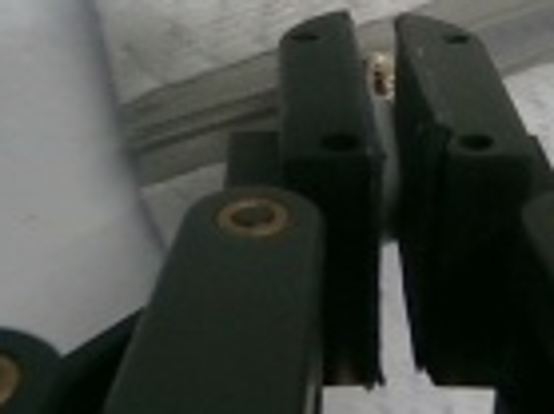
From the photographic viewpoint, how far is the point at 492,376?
90 mm

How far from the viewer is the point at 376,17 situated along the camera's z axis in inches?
5.58

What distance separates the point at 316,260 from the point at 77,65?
0.194 feet

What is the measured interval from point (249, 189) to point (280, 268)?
0.041 ft

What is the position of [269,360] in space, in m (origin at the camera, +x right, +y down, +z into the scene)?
(0.000, 0.011, 0.062)

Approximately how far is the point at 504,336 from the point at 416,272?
0.011 metres

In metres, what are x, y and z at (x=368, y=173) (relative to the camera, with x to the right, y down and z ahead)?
(0.009, -0.003, 0.085)

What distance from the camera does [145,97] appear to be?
0.367 feet

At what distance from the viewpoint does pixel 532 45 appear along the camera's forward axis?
154 mm

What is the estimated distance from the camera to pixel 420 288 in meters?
0.089

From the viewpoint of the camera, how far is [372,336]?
3.63 inches

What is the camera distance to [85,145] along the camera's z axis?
11.7 cm

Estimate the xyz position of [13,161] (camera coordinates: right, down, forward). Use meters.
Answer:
(-0.034, -0.006, 0.112)

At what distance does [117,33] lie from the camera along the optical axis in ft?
0.398

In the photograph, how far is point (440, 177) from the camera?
82 mm
